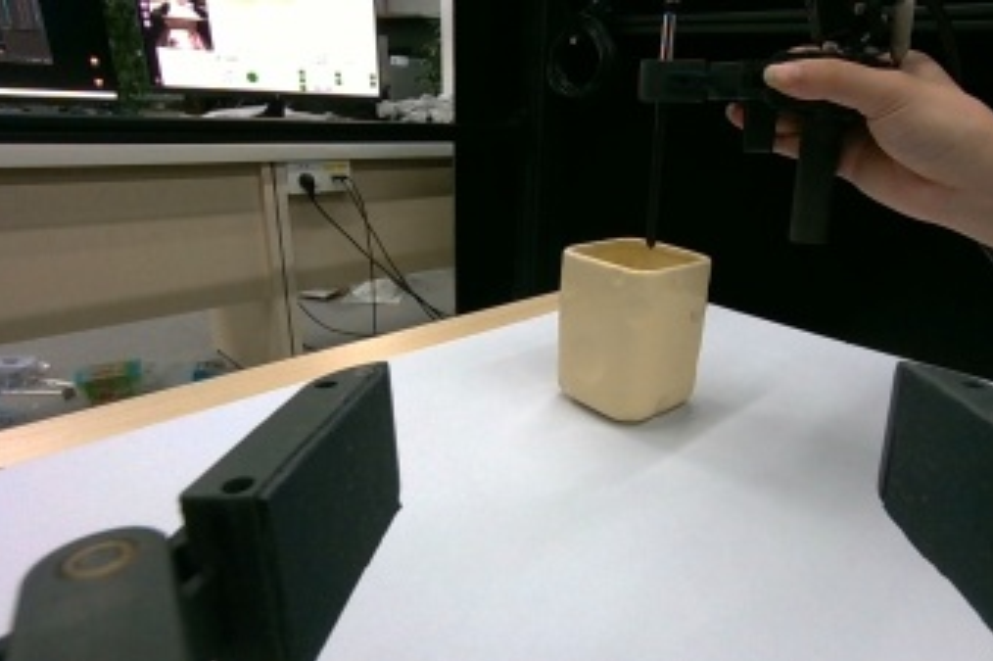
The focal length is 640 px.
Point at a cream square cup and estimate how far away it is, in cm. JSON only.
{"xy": [630, 286], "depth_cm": 39.8}
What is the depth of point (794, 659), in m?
0.260
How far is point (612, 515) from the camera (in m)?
0.342
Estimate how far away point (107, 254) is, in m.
1.348
